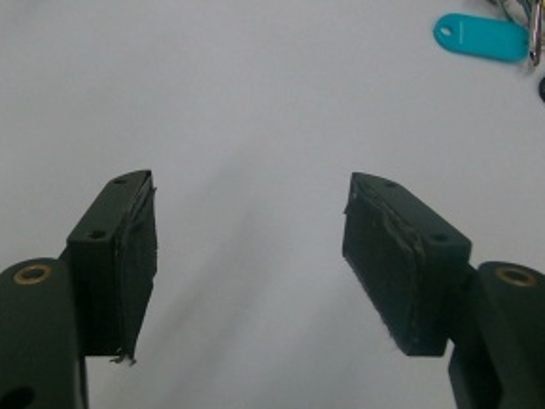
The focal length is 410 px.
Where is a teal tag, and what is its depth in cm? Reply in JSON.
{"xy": [472, 35], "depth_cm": 20.0}
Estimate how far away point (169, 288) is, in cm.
15.9
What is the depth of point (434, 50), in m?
0.201
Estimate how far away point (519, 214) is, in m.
0.179
